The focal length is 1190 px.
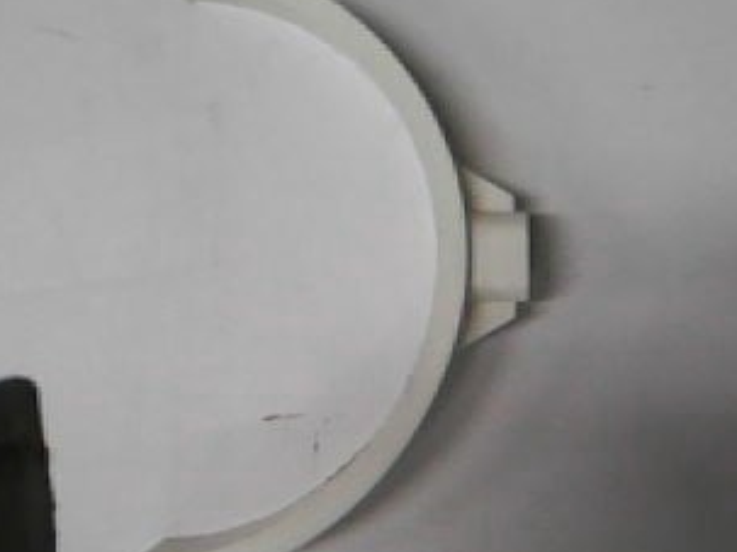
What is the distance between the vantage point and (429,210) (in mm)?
248

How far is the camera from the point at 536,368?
0.244 meters

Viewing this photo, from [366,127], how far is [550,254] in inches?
1.84

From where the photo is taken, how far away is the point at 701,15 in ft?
0.797

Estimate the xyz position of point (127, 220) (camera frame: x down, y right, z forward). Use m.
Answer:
(-0.012, -0.050, 0.253)

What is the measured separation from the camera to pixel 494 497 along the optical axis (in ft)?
0.801

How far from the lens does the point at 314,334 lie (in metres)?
0.249

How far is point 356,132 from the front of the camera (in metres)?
0.250

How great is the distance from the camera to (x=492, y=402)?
245 mm

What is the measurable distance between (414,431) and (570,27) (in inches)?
3.51

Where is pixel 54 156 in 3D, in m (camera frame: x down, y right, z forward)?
(-0.025, -0.066, 0.255)

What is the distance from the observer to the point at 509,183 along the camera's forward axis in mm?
246

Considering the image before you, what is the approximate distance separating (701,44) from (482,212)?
60 mm

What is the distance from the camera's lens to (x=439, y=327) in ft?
0.752

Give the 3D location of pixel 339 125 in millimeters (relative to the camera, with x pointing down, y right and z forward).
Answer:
(-32, -6, 250)

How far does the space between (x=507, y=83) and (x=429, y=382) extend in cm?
6.5

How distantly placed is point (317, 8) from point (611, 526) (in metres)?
0.117
